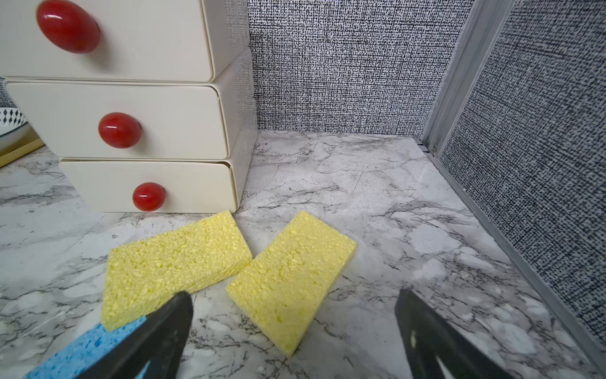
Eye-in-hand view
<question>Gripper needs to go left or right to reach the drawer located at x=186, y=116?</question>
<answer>That's left.</answer>
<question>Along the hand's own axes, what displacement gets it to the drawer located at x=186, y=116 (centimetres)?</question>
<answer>Shift 10.0 centimetres left, 5.3 centimetres up and 13.4 centimetres forward.</answer>
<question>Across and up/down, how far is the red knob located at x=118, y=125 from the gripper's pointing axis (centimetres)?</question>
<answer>Go 14.9 centimetres left and 4.9 centimetres up.</answer>
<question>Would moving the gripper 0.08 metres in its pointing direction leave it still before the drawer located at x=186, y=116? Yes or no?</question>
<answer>yes</answer>
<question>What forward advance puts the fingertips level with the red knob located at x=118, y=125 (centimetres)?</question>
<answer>Estimated 11.6 centimetres.</answer>
